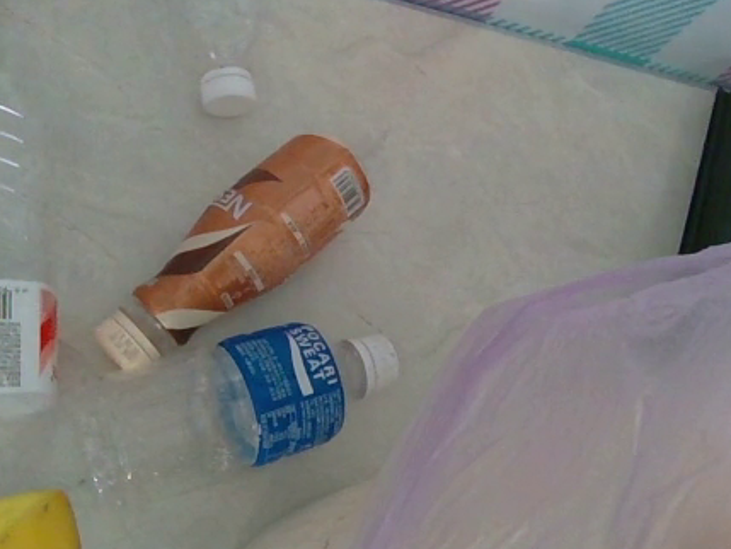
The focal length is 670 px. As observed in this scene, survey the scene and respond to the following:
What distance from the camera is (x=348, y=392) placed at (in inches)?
13.52

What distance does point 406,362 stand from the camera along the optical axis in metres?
0.409

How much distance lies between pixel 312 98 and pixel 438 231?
0.406ft

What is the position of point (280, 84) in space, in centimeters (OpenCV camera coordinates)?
(-5.7, -12.7, 44.5)

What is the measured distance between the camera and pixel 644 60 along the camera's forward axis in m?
0.629

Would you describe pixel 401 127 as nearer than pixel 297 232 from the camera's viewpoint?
No

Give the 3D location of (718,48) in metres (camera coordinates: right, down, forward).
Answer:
(0.327, -0.209, 0.618)

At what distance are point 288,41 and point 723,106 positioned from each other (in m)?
0.409

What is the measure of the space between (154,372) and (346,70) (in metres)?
0.252

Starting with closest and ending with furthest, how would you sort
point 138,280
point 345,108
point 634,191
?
point 138,280, point 345,108, point 634,191

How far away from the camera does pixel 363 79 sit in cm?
47.4

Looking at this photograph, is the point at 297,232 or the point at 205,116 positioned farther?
the point at 205,116

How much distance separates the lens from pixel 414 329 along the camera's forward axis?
0.420 metres

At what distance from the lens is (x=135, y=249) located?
368 millimetres

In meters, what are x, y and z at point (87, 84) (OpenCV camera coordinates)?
(-0.164, -0.112, 0.391)

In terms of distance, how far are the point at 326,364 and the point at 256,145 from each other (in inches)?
6.54

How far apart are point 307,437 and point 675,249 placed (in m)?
0.369

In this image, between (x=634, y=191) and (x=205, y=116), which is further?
(x=634, y=191)

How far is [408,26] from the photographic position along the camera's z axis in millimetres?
509

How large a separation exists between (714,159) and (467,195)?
0.252 metres

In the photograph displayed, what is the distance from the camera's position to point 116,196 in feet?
1.229

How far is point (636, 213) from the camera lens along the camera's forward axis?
0.536 metres

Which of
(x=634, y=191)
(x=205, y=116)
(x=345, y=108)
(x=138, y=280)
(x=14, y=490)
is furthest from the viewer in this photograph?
(x=634, y=191)
